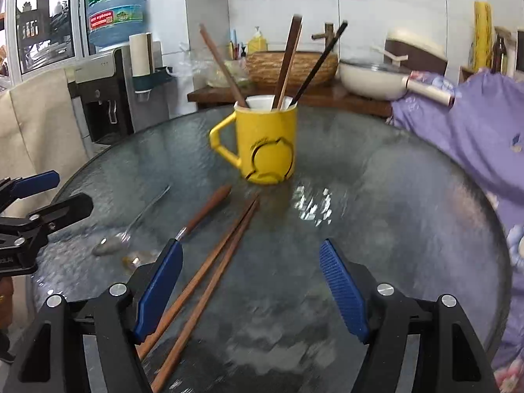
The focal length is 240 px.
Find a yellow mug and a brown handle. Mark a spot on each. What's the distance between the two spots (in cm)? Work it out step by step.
Yellow mug: at (264, 131), depth ≈ 30.0 cm
Brown handle: at (221, 194), depth ≈ 30.9 cm
Difference across the image ≈ 9.8 cm
Depth difference = 30.9 - 30.0 = 0.9 cm
Distance = √(difference across the image² + depth difference²) = √(9.8² + 0.9²) = 9.8 cm
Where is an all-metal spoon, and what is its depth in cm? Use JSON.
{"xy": [108, 245], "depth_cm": 24.5}
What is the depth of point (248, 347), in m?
0.15
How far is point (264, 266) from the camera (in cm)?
22.0
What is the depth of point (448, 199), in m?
0.27
